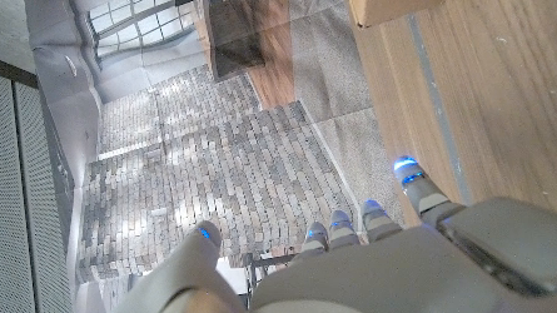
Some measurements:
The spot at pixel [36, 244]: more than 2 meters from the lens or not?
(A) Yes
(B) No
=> (B)
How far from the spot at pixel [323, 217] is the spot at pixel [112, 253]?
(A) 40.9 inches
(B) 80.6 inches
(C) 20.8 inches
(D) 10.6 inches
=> (C)
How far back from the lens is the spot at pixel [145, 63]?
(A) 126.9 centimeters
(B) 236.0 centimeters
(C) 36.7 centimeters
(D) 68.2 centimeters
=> (D)
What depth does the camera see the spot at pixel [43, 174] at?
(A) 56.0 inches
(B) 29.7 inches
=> (A)
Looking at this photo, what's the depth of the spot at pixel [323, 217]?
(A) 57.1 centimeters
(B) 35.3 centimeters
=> (A)
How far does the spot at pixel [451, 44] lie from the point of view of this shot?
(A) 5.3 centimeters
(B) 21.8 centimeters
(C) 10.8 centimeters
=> (B)
